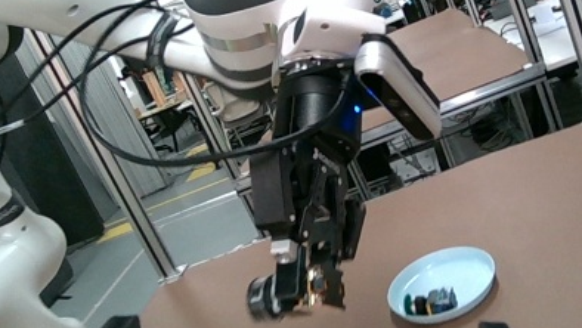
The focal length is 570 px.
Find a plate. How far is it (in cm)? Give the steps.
Position in the image: (464, 269)
Opposite edges: (392, 311), (492, 261)
Size in the image = sqrt((492 - 392)^2 + (311 - 261)^2) = 112 px
True size: about 18.4 cm
Distance from the camera = focal length * true size / size in the image = 570 * 18.4 / 112 = 93.6 cm
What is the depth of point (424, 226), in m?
1.18
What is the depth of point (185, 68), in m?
0.57
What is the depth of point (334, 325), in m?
0.97
